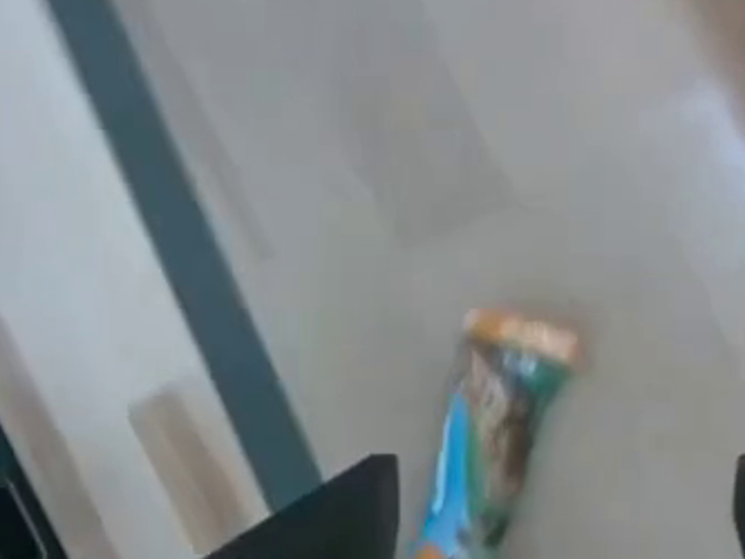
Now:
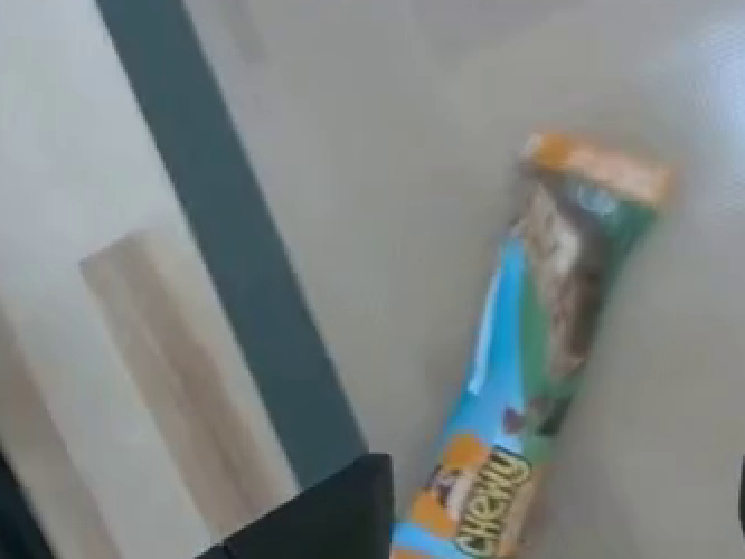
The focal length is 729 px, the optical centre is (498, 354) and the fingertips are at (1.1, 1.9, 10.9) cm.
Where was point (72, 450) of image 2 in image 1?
out of view
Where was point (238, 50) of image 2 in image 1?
[251, 247]
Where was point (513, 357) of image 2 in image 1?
[461, 486]
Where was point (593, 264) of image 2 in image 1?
[521, 413]
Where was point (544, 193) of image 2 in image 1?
[479, 359]
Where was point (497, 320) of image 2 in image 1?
[450, 457]
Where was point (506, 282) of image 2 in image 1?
[455, 428]
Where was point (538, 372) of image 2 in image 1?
[480, 498]
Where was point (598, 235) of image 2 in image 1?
[523, 391]
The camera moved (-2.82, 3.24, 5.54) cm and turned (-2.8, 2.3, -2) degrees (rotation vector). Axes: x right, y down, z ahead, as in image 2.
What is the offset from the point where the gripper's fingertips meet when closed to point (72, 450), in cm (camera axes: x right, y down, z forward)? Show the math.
In image 1: out of view, so can't triangulate
Depth by eye ~ 23.6 cm
Right of the camera = (x - centre x) * depth / focal length = (72 - 498) * 23.6 / 729 = -13.8 cm
Down from the camera = (y - centre y) * depth / focal length = (450 - 354) * 23.6 / 729 = 3.1 cm
From the fingertips = (right, down, depth) - fingertips = (-13.8, 3.1, 23.6) - (1.1, 1.9, 10.9) = (-14.9, 1.2, 12.7) cm
If I closed now, would that point be between the fingertips? no
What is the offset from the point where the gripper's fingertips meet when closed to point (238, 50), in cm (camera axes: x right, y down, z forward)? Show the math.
In image 1: (251, 247)
Lens distortion: small
Corrected for the turn = (251, 247) rotated by (2.8, -2.3, 2) degrees = (220, 199)
Shift in y = 199 - 50 = 149 px
Pixels from centre = 199 - 354 = -155 px
Depth = (focal length * move down - pixels from centre * move ahead) / shift = (729 * 3.24 - (-155) * 5.54) / 149 = (2361.96 - (-858.7)) / 149 = 3220.66 / 149 = 21.6 cm
Right of the camera = (x - centre x) * depth / focal length = (238 - 498) * 21.6 / 729 = -7.7 cm
Down from the camera = (y - centre y) * depth / focal length = (50 - 354) * 21.6 / 729 = -9.0 cm
From the fingertips = (right, down, depth) - fingertips = (-7.7, -9.0, 21.6) - (1.1, 1.9, 10.9) = (-8.8, -10.9, 10.7) cm
If I closed now, would that point be between the fingertips? no
